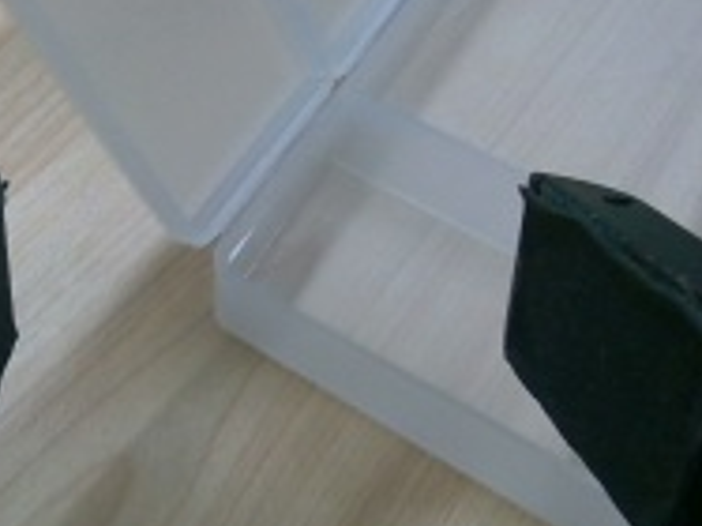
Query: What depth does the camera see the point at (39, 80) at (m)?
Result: 0.156
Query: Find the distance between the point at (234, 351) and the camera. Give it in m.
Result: 0.135
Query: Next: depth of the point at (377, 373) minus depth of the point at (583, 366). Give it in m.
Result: 0.029
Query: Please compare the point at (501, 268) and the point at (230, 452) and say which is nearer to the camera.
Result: point at (230, 452)
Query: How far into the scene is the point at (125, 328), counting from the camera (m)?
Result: 0.133
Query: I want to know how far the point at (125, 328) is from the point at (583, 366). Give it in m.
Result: 0.073
